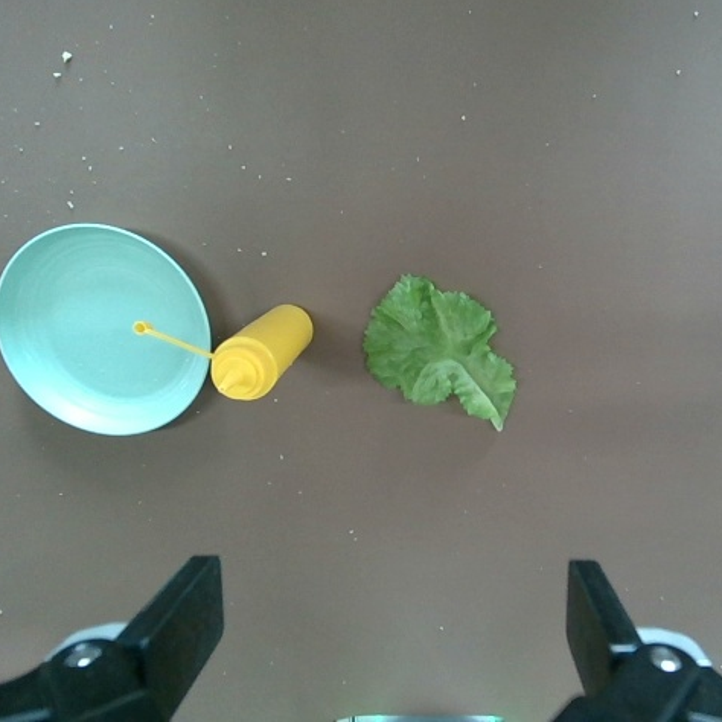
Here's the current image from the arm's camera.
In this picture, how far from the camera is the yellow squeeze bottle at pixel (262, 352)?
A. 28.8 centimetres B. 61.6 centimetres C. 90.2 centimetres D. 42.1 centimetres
D
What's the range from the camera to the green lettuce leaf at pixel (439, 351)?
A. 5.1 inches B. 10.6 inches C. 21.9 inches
C
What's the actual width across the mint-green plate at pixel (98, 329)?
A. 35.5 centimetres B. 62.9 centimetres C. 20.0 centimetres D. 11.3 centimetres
C
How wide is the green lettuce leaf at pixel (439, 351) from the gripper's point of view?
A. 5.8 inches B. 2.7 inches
A
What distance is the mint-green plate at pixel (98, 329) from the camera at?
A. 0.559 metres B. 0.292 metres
A
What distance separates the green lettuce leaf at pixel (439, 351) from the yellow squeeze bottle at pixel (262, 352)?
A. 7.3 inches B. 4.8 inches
A
